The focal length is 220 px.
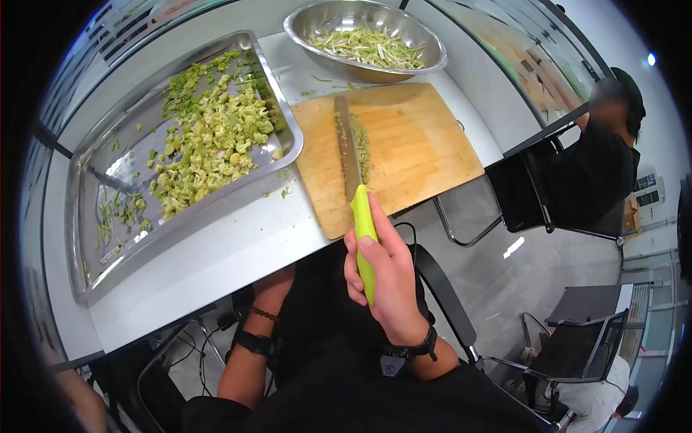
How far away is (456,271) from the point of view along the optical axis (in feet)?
3.936

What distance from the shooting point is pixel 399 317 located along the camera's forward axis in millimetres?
219

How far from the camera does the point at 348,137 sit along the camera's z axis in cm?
27.6

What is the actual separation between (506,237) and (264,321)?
1.522m

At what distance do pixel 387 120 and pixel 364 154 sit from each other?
3.45 inches

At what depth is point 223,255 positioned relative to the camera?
263mm

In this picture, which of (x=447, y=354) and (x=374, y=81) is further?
(x=374, y=81)

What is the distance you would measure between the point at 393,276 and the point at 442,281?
0.867 ft

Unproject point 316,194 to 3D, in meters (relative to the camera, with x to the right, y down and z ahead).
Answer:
(-0.055, -0.045, 0.287)

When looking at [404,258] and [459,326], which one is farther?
[459,326]

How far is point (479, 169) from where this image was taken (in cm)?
36.1

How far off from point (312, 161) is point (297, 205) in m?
0.065

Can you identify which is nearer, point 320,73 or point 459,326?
point 320,73

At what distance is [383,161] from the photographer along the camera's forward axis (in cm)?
31.6

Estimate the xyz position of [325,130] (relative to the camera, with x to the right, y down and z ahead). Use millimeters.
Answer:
(-49, -147, 308)

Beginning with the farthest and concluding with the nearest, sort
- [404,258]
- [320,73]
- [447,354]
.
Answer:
1. [320,73]
2. [447,354]
3. [404,258]

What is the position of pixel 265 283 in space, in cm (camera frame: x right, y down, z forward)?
(-18.4, 10.8, 40.5)

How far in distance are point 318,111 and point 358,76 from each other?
0.435 ft

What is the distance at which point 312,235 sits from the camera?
0.294 m

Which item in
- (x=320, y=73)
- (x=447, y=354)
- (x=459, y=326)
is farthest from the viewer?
(x=459, y=326)

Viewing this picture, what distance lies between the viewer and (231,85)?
301 mm

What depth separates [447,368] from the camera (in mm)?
296

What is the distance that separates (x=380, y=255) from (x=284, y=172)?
0.186 metres
